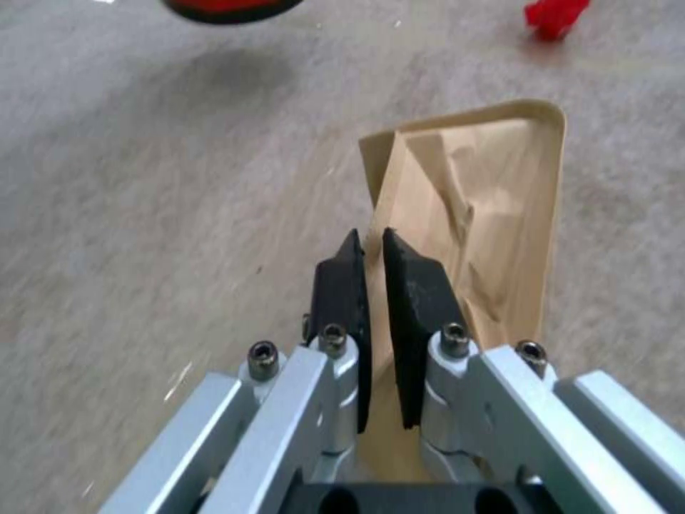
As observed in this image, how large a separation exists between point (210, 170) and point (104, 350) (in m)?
0.131

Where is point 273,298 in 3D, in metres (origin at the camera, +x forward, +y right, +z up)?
(0.204, -0.041, -0.019)

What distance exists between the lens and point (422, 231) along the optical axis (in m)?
0.155

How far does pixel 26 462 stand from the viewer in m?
0.161

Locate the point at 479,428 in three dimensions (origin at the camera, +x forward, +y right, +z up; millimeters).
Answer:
(78, 31, -30)

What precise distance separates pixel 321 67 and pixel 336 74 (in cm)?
2.5

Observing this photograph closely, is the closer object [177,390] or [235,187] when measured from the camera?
[177,390]

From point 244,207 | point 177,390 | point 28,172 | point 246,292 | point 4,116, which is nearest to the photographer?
point 177,390

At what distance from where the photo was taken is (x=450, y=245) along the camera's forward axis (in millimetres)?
159

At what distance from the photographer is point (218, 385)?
0.075 meters

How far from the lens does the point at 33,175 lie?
0.301 m

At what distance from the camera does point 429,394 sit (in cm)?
8.9

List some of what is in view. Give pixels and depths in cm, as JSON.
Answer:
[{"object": "bag", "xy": [485, 208], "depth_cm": 15.9}]

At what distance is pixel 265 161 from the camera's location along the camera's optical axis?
0.284 m

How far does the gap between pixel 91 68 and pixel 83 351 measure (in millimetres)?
355

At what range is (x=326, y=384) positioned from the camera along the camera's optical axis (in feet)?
0.252

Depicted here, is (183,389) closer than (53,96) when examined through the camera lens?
Yes

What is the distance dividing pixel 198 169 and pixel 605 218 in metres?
0.297
